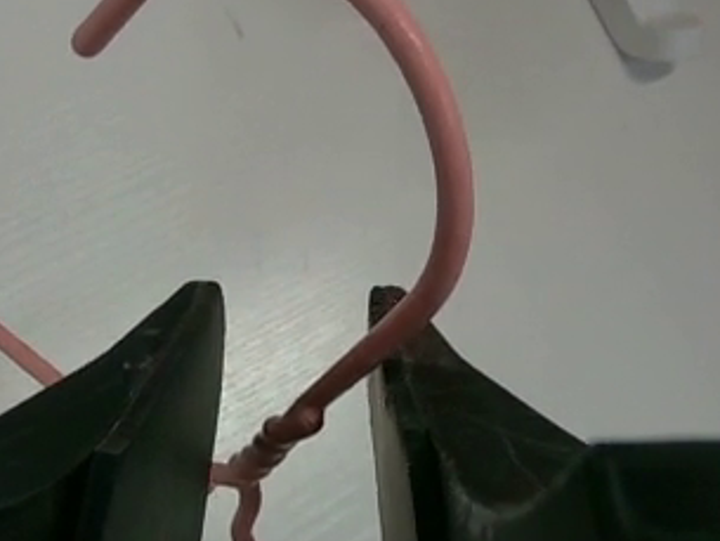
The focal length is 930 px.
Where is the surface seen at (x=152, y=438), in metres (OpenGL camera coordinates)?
(-0.020, -0.016, -0.090)

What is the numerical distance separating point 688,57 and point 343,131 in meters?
0.190

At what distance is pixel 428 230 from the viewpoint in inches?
14.38

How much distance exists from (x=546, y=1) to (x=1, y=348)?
28.0cm

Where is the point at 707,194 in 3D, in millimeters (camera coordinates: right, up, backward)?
(158, 35, -425)

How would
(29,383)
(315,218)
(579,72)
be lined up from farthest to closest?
(579,72) → (315,218) → (29,383)

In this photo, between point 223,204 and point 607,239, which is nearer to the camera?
point 223,204

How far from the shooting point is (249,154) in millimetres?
345

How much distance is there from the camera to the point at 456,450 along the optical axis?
0.081m

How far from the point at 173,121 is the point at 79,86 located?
0.119ft

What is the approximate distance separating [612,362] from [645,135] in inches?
4.31

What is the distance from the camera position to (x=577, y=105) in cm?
41.0

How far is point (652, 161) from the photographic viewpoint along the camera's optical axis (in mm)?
418

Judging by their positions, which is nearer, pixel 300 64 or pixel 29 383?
pixel 29 383

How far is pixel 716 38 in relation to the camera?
455 mm

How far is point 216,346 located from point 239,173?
210mm

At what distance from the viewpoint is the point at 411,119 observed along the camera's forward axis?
0.376 metres

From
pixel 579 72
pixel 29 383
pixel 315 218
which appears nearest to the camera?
pixel 29 383

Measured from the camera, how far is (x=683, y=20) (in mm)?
417

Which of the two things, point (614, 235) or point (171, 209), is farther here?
point (614, 235)

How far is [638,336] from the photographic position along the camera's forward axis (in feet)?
1.277

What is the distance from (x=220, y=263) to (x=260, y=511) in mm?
86

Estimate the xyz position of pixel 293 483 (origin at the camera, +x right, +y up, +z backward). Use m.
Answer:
(-0.023, -0.072, -0.319)
